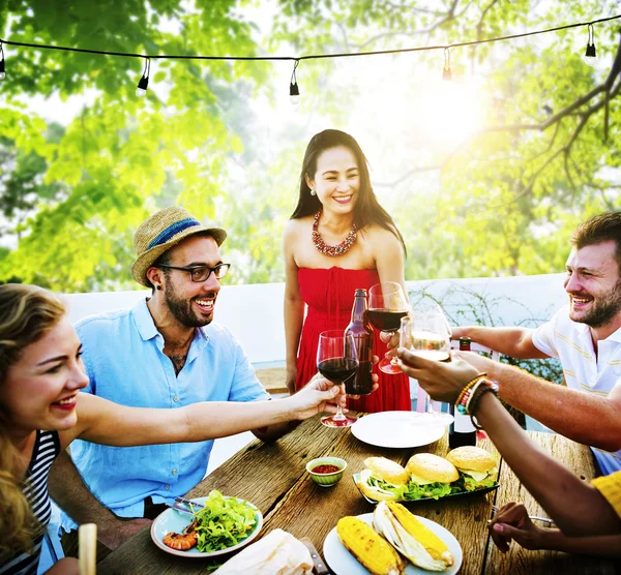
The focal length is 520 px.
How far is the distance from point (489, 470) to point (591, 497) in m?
0.43

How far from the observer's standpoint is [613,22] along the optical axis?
621 centimetres

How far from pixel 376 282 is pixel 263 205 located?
16.6 feet

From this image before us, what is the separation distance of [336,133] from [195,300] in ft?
4.31

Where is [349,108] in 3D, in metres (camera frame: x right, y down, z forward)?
(0.52, -2.41, 7.04)

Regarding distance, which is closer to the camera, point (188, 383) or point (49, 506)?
point (49, 506)

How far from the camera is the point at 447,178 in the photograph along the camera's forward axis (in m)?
7.18

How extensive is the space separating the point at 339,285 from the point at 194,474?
1.26 metres

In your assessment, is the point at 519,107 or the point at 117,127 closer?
the point at 117,127

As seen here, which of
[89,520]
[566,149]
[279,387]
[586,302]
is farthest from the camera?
[566,149]

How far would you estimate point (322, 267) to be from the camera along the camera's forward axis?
290 cm

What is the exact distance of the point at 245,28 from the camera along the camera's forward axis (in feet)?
18.4

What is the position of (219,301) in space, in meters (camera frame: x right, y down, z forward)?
(-0.78, 0.12, 4.52)

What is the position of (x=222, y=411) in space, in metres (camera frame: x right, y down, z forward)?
(-0.29, 0.41, 1.74)

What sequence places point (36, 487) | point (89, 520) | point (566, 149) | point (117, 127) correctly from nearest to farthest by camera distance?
1. point (36, 487)
2. point (89, 520)
3. point (117, 127)
4. point (566, 149)

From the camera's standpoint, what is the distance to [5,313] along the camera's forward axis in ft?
3.88

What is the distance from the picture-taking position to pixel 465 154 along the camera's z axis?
714 cm

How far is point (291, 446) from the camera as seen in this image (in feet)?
5.93

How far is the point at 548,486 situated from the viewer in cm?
108

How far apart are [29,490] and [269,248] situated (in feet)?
19.6

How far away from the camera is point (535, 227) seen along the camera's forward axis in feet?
28.1

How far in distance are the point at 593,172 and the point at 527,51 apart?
6.08 feet

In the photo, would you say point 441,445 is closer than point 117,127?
Yes
